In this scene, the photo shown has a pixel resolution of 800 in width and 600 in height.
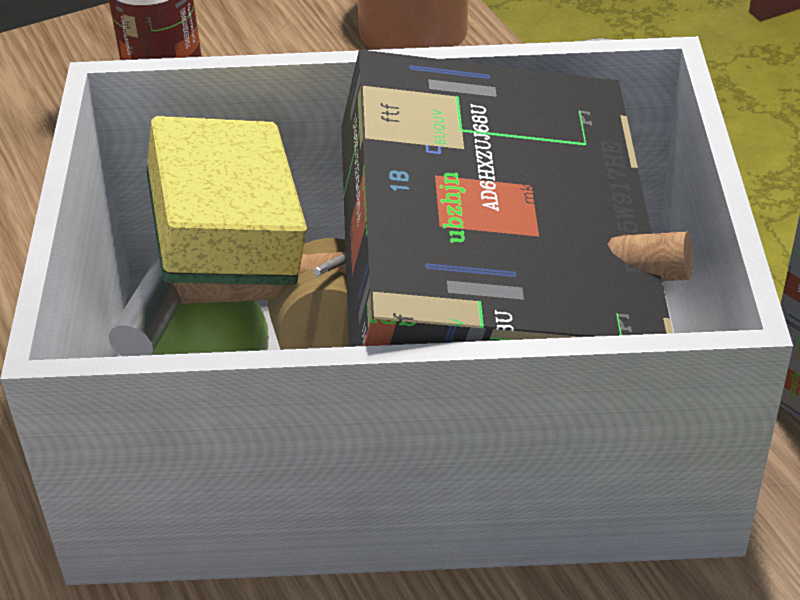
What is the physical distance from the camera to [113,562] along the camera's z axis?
0.813 metres

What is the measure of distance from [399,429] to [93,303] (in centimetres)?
23.4

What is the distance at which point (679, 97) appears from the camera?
901mm

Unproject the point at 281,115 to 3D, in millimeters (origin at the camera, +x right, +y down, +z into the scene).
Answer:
(-73, -114, 913)

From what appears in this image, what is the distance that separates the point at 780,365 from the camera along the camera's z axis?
71.9cm

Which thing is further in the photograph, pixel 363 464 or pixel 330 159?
pixel 330 159

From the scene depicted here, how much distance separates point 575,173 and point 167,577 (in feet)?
1.041

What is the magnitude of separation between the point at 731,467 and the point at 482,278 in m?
0.168

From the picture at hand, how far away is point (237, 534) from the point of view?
0.799m

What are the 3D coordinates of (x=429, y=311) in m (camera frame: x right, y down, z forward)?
(0.014, 0.006, 0.716)

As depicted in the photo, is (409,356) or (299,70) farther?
(299,70)

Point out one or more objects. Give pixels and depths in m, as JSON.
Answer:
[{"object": "sponge", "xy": [223, 202], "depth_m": 0.802}]

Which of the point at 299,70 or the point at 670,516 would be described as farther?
the point at 299,70

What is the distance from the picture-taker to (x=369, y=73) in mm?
820

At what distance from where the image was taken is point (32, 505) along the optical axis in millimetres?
868

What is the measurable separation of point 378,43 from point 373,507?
1.650 feet

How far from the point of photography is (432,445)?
2.469 feet

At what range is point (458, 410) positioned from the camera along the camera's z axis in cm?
73.4
